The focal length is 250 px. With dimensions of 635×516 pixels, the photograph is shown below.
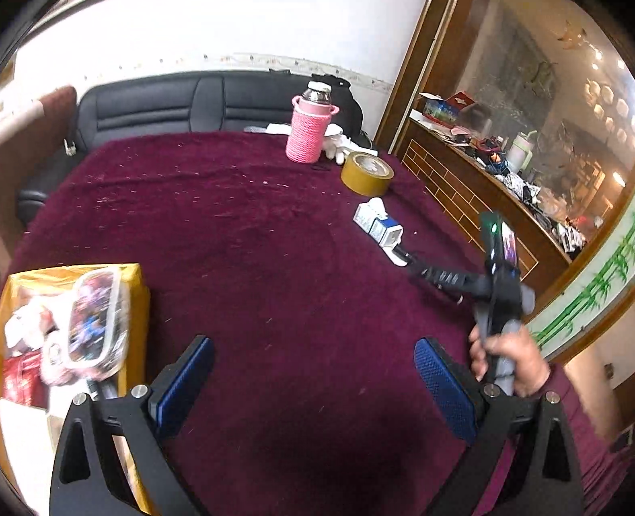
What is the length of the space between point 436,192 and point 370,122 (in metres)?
0.954

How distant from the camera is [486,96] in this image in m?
0.920

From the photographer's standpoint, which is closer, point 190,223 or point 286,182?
point 190,223

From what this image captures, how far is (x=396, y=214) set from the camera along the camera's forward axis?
48.1 cm

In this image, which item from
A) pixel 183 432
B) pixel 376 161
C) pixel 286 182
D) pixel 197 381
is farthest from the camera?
pixel 376 161

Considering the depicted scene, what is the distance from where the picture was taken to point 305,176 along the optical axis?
0.492m

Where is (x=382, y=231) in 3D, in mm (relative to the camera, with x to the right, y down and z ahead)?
(102, -41, 378)

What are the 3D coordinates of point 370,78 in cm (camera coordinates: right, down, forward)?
(39.7, -133.6, 145.4)

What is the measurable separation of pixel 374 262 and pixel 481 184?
33.87 inches

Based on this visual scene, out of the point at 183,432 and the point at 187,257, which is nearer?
the point at 183,432

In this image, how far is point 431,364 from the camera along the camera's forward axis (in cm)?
9.1

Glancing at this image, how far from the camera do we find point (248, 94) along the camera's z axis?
3.780 feet

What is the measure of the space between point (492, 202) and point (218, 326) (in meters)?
1.063

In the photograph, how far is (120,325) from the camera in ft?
0.476

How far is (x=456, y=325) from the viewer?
317 millimetres

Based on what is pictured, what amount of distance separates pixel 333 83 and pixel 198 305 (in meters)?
1.629

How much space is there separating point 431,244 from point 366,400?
329 millimetres

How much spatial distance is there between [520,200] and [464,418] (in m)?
1.063

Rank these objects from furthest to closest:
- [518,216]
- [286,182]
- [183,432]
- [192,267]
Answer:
[518,216] → [286,182] → [192,267] → [183,432]

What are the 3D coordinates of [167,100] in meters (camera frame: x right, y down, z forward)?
(-0.829, -0.883, 0.977)

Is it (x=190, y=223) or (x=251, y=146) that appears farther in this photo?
(x=251, y=146)

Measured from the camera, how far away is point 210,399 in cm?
18.1

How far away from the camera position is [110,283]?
0.525ft
